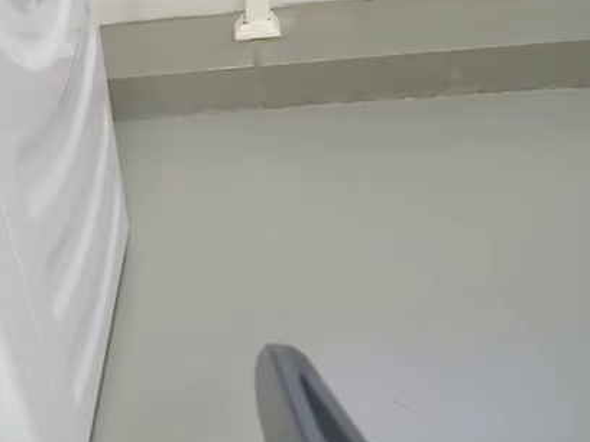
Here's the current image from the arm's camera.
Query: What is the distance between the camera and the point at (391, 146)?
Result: The camera is 0.996 m from the point at (391, 146).
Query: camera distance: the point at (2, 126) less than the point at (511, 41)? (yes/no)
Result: Yes.
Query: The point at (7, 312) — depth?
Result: Around 0.389 m.
